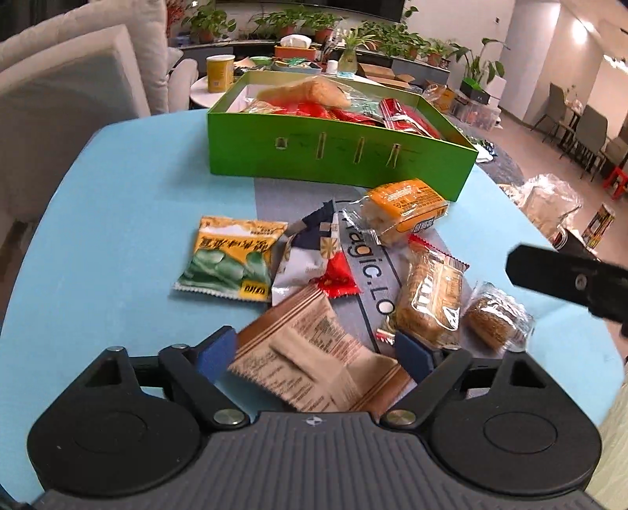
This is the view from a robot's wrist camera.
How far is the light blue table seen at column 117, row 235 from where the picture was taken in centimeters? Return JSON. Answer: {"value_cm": 21}
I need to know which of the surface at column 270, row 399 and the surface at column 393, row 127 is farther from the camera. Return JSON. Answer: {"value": "surface at column 393, row 127"}
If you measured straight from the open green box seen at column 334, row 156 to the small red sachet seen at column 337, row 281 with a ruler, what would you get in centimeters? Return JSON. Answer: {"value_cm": 14}
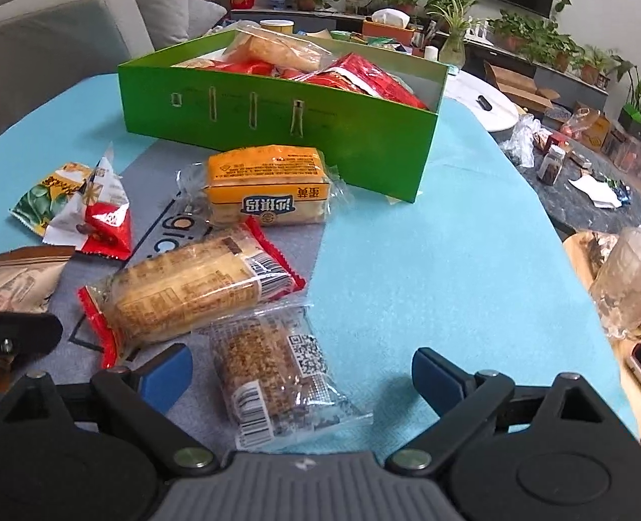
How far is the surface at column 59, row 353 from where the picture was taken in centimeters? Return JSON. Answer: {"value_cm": 14}
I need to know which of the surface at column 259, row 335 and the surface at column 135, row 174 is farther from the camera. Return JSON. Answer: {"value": "surface at column 135, row 174"}
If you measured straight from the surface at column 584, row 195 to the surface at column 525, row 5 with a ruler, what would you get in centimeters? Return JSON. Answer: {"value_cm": 206}
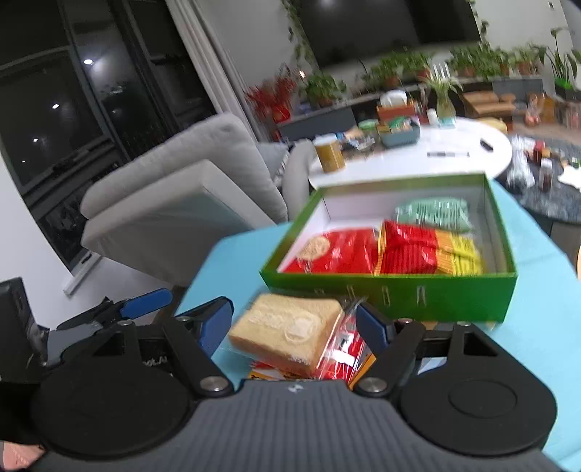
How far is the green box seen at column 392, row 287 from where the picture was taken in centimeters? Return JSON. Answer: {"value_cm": 24}
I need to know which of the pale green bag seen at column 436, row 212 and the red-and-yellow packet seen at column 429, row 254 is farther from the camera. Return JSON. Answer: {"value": "pale green bag"}
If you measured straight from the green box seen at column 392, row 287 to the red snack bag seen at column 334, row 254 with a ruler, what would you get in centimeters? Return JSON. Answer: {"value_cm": 9}
